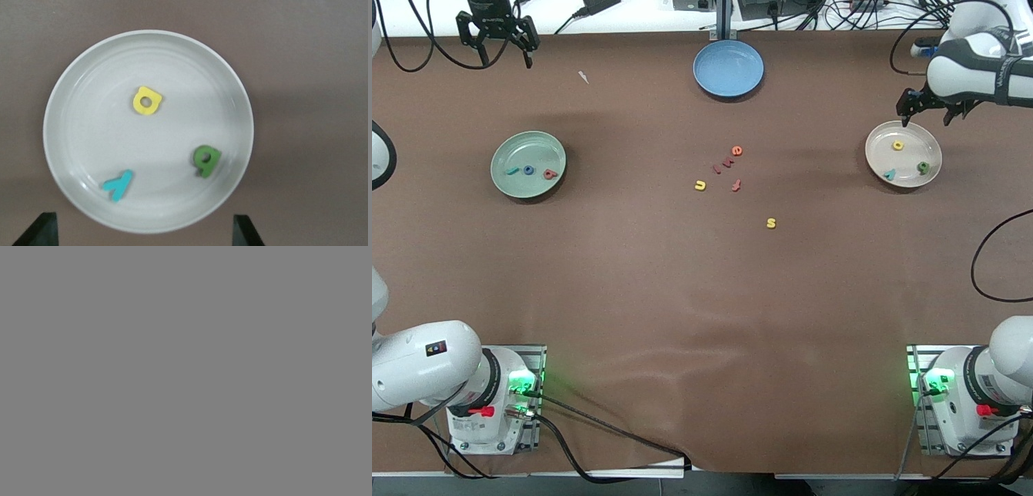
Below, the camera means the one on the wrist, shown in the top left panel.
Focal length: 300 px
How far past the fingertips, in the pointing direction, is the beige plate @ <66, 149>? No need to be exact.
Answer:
About 13 centimetres
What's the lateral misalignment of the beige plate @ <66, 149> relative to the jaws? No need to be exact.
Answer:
Left by 9 centimetres
